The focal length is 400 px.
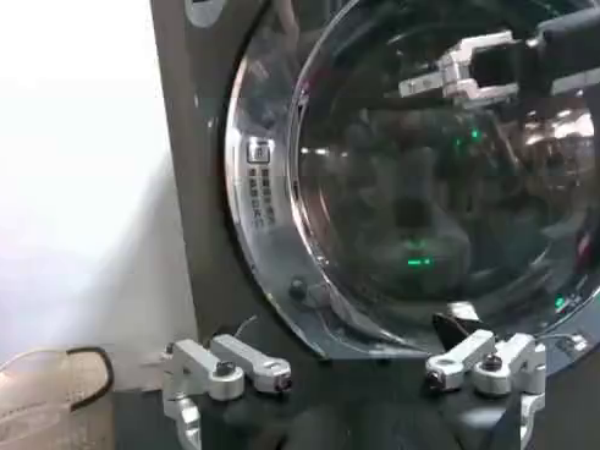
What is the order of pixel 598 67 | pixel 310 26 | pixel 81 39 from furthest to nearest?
pixel 81 39
pixel 310 26
pixel 598 67

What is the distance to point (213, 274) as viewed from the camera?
0.488m

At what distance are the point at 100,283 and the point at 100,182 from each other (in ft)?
0.979

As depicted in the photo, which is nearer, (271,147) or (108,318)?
(271,147)

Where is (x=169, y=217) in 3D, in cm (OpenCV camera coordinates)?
(-38.5, -2.3, 123.0)

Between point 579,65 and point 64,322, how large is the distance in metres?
1.403

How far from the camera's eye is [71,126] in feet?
3.972

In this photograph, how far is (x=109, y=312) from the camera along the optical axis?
1256mm

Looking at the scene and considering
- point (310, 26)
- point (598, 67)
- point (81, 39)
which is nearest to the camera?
point (598, 67)

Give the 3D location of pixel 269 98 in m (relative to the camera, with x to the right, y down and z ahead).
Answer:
(-0.031, -0.134, 0.432)

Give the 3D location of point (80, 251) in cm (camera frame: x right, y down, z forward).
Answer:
(-64.9, 7.9, 124.3)

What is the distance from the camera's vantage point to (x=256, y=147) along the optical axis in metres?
0.434

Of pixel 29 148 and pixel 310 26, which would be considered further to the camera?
pixel 29 148

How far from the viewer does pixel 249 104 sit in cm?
43.3

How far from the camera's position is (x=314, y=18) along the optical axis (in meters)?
0.418

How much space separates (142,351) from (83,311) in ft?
0.693

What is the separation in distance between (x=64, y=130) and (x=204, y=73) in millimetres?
952

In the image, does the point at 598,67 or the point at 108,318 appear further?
the point at 108,318

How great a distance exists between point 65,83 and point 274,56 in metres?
1.028

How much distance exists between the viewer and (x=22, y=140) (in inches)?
47.88

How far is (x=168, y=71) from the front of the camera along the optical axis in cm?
48.4

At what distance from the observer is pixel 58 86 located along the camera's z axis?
120.1 centimetres

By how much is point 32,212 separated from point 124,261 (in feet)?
0.966
